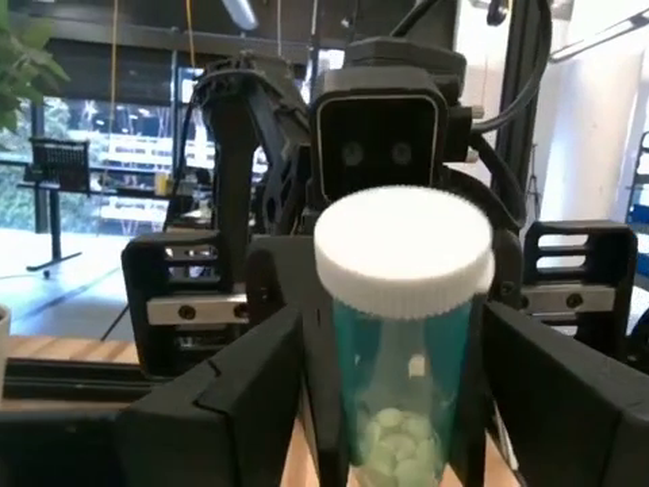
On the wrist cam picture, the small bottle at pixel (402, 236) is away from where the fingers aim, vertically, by four centimetres up.
